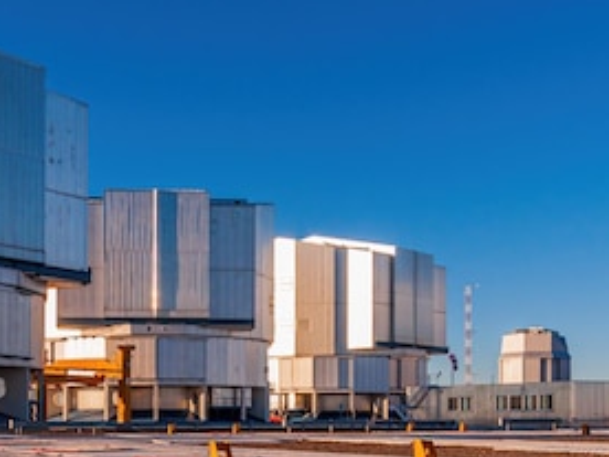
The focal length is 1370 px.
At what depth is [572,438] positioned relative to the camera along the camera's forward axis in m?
57.6

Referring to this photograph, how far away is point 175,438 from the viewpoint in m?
57.5

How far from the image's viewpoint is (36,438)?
59005 mm

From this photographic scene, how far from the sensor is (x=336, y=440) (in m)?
53.4

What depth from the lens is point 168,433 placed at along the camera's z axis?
6886 centimetres

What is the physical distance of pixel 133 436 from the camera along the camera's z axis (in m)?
63.8

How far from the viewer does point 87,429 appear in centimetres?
7758

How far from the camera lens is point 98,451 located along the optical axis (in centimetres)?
3963
